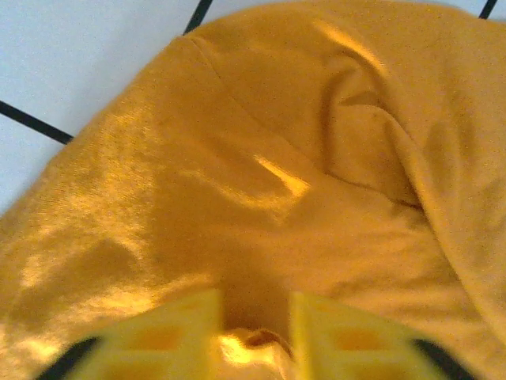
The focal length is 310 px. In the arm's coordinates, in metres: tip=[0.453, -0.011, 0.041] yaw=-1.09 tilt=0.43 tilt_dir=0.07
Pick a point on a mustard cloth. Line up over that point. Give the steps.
Mustard cloth: at (251, 343)
Going straight down, the gripper lands at: (244, 279)
Gap right in the picture ≈ 0.003 m
Gap up in the picture ≈ -0.025 m
Picture right, in the arm's axes = (cos(yaw), sin(yaw)) = (cos(-1.09), sin(-1.09)) = (0.462, -0.887)
Picture up, in the arm's axes = (-sin(yaw), cos(yaw)) = (0.887, 0.462)
Move = gap right × picture right + gap up × picture up = 0.003 × (0.462, -0.887) + (-0.025) × (0.887, 0.462) = (-0.021, -0.014) m
Target = tip + move = (0.453, -0.011) + (-0.021, -0.014) = (0.432, -0.025) m
Distance to move = √((-0.021)² + (-0.014)²) = 0.025 m
Lined up before the move (within 0.02 m)? 0.025 ≥ 0.02, so no
